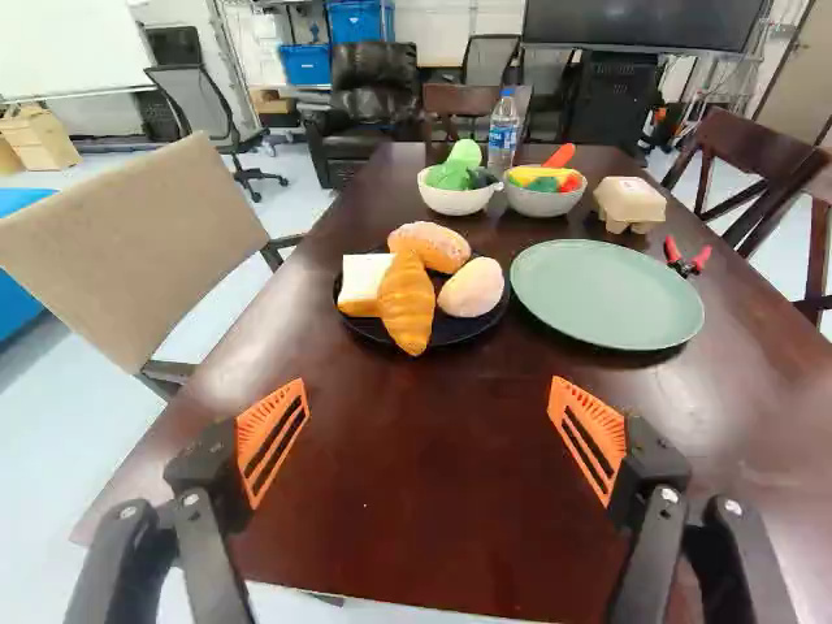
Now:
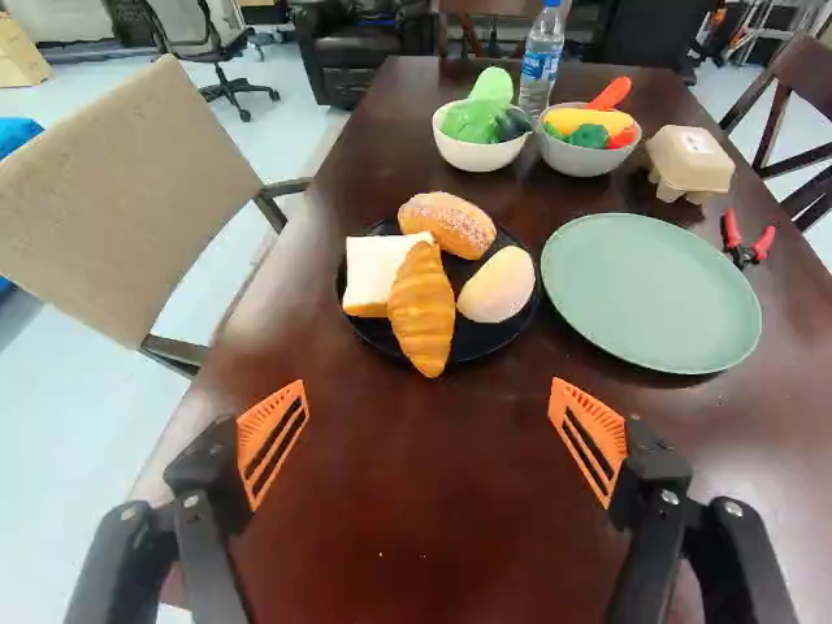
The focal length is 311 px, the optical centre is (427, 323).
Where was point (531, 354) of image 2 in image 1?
[504, 341]
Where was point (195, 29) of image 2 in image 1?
[218, 127]
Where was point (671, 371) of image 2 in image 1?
[627, 348]
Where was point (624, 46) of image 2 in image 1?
[582, 141]
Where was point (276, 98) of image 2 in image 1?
[285, 184]
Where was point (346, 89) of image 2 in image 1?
[347, 175]
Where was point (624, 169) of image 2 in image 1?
[579, 213]
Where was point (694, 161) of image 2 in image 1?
[632, 199]
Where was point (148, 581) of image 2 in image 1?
on the gripper
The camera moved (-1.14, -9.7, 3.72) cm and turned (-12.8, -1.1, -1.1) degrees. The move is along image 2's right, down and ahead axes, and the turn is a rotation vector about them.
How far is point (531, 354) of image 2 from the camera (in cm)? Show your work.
Match in image 1: (504, 341)
Lens distortion: small
Without the rotation = (504, 341) rotated by (12.8, 1.1, 1.1) degrees = (512, 273)
Shift in y = 273 - 354 = -81 px
Pixels from centre = 273 - 323 = -50 px
Depth = (focal length * move down - pixels from centre * move ahead) / shift = (311 * (-9.7) - (-50) * 3.72) / (-81) = (-3016.7 - (-186)) / (-81) = -2830.7 / (-81) = 34.9 cm
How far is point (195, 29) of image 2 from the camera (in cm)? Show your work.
Match in image 1: (218, 127)
Lens distortion: too large to triangulate
Depth by eye ≈ 178.7 cm
